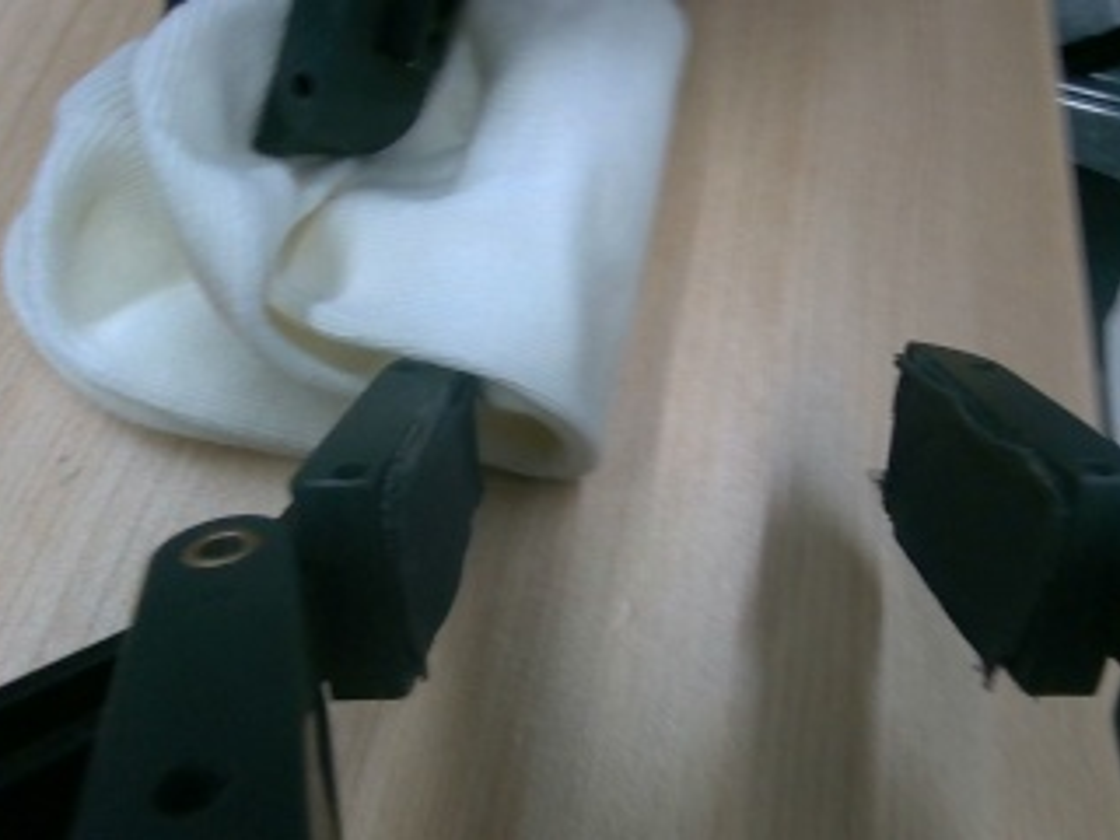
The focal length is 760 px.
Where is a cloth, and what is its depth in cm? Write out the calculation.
Location: (421, 264)
Edge pixels: (32, 188), (645, 242)
Apparent size = sqrt((645 - 32)^2 + (242 - 188)^2) = 615 px
True size: about 7.5 cm
Depth = focal length * true size / apparent size = 760 * 7.5 / 615 = 9.3 cm
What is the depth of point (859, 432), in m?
0.12
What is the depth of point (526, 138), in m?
0.09
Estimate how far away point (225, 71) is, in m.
0.08
